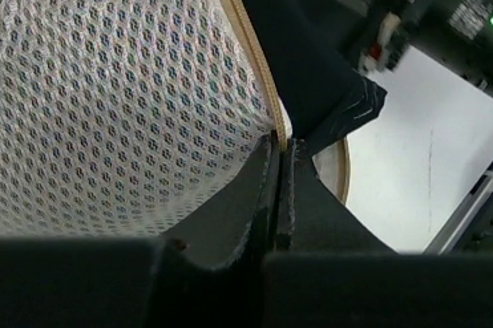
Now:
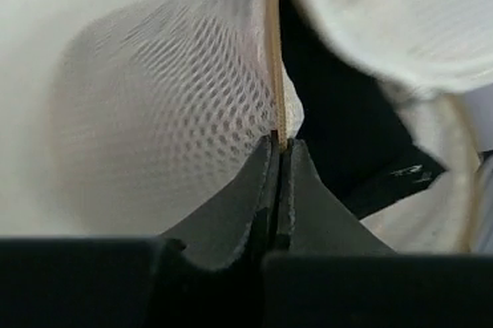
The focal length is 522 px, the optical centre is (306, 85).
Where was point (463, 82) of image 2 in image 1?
moved
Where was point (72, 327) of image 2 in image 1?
on the gripper
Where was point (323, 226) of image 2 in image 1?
on the gripper
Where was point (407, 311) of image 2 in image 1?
on the gripper
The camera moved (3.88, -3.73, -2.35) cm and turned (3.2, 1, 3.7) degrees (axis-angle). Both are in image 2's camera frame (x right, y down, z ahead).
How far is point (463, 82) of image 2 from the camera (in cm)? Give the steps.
Same point in image 1: it moved, so can't triangulate
Estimated depth ≈ 23.0 cm
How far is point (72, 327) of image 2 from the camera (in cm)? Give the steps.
Same point in image 1: it moves with the camera, so can't triangulate
Estimated depth ≈ 3.0 cm
